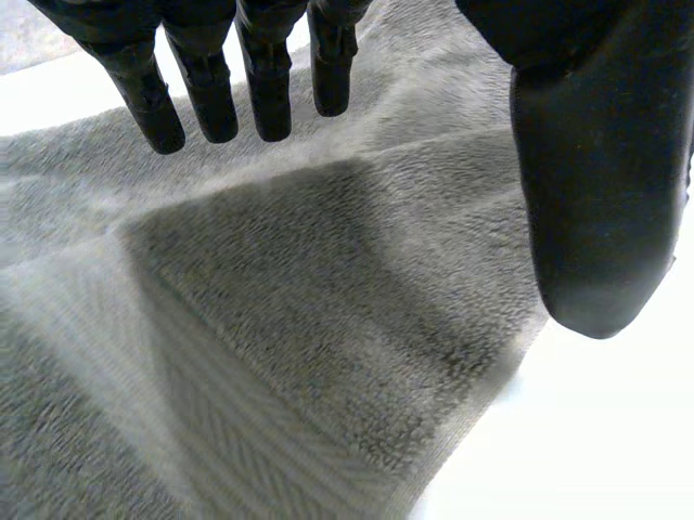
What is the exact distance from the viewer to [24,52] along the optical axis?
1.985 feet
